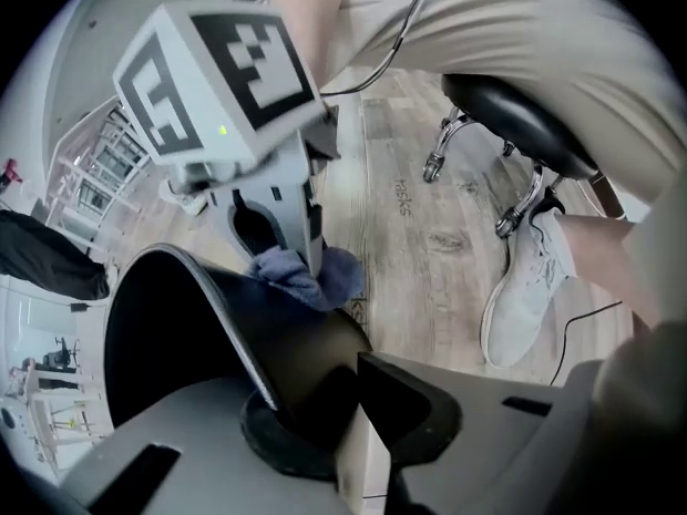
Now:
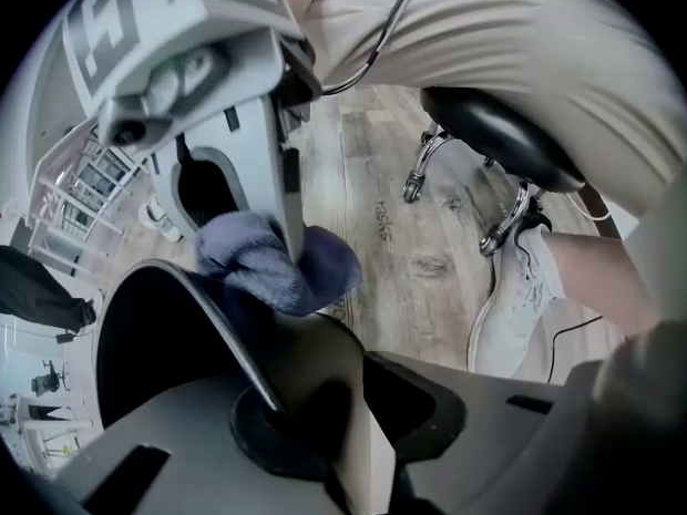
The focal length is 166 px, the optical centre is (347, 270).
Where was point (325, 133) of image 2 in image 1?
[346, 117]
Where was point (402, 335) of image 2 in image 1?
[418, 305]
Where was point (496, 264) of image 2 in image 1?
[511, 245]
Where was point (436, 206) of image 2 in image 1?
[454, 188]
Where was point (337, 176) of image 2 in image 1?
[358, 156]
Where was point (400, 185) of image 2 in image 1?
[420, 166]
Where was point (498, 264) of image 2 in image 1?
[512, 245]
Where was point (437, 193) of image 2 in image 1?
[455, 176]
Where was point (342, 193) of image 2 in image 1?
[363, 171]
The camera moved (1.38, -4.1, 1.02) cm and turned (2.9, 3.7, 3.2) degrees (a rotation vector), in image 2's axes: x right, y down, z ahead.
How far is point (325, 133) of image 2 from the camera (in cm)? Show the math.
In image 1: (346, 117)
Lens distortion: too large to triangulate
Estimated depth ≈ 48.6 cm
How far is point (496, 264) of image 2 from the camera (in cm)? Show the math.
In image 1: (511, 245)
Lens distortion: too large to triangulate
Estimated depth ≈ 25.7 cm
